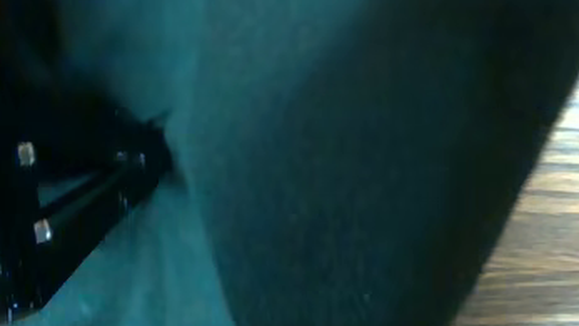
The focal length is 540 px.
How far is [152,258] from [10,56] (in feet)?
0.327

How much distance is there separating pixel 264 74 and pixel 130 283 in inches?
4.18

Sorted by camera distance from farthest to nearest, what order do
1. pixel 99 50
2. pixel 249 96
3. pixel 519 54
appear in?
pixel 99 50, pixel 249 96, pixel 519 54

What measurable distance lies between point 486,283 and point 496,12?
0.093 metres

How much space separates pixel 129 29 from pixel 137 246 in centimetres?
8.5

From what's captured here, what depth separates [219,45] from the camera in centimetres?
19.1

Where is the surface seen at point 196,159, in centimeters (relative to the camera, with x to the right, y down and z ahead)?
(-3.4, -0.1, 20.0)

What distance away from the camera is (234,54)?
188mm

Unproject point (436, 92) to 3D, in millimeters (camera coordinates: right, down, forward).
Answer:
(45, -21, 166)

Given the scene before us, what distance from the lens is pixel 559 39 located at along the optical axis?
0.537ft

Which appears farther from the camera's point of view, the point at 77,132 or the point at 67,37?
the point at 67,37

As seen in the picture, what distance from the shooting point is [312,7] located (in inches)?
6.95

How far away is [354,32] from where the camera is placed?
0.567ft

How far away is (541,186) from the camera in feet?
0.584

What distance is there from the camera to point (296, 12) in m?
0.179

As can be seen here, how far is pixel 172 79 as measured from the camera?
20.5 cm

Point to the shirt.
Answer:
[336,144]

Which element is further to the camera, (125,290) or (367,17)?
(125,290)
